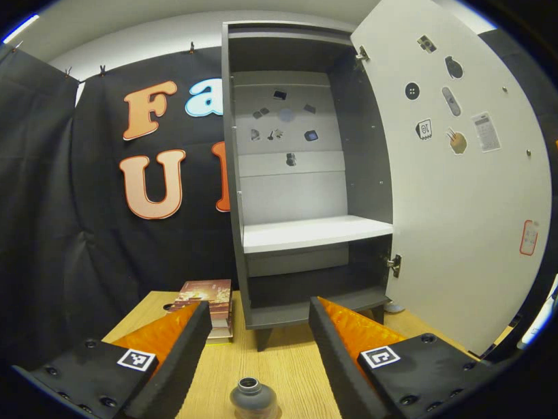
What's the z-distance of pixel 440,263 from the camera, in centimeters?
Around 31.4 cm.

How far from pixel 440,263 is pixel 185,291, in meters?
Looks like 0.697 m.

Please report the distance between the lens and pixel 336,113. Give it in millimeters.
716 mm or so.

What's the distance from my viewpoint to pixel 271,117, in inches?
Looks like 27.3 in.

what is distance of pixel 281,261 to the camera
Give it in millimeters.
I'd estimate 704 mm.

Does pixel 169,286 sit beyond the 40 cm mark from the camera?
yes

